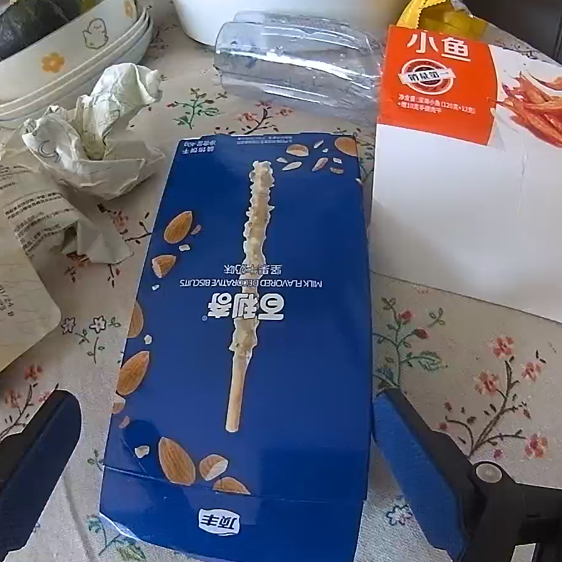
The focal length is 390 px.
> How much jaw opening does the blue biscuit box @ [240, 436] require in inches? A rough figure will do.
3 inches.
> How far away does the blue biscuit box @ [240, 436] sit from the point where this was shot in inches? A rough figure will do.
4 inches.
